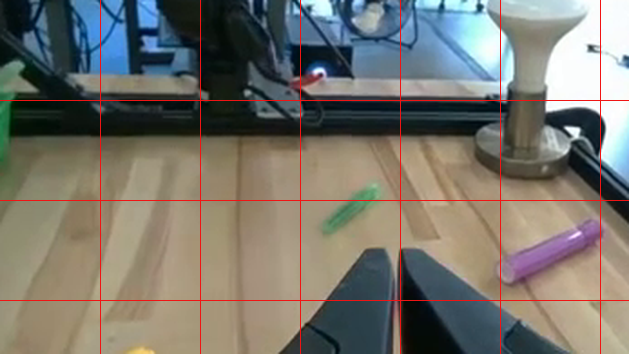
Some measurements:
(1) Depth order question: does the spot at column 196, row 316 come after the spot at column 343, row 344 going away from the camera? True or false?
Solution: true
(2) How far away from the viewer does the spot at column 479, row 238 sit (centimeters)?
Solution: 48.9 cm
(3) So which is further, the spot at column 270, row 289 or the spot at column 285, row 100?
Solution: the spot at column 285, row 100
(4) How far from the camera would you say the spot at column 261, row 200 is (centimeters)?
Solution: 52.8 cm
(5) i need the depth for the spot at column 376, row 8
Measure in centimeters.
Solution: 355.6 cm
